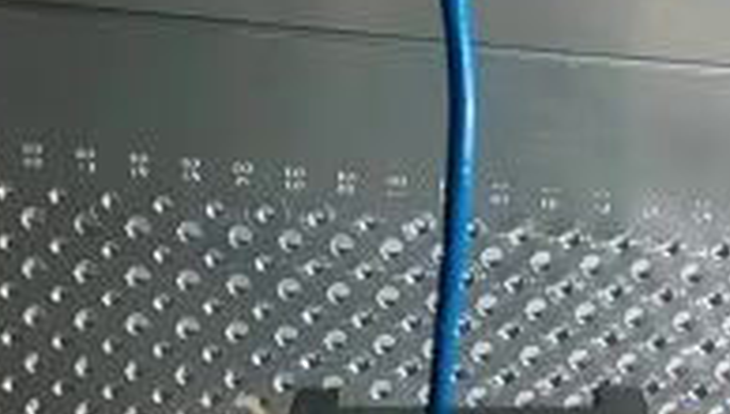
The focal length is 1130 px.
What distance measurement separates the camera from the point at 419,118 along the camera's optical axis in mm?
436

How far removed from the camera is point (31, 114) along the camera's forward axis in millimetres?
447

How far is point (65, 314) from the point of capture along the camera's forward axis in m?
0.463

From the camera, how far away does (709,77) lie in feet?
1.394

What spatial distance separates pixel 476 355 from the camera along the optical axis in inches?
17.95

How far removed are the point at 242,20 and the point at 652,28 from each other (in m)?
0.152

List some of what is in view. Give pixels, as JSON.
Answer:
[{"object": "cable", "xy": [460, 111]}]

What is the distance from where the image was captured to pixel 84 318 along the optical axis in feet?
1.526

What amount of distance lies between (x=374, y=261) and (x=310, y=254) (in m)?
0.025

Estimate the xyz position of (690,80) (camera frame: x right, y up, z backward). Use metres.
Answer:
(0.123, 0.048, -0.426)

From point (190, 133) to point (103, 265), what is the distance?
0.064 meters

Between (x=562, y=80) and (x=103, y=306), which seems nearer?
(x=562, y=80)

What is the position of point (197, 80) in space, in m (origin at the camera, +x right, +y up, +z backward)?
(-0.063, 0.047, -0.439)

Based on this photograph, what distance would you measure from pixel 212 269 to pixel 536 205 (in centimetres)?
13.1

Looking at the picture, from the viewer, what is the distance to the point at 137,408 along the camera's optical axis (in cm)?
47.3

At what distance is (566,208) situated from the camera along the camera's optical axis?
44.0cm

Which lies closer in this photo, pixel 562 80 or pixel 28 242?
pixel 562 80
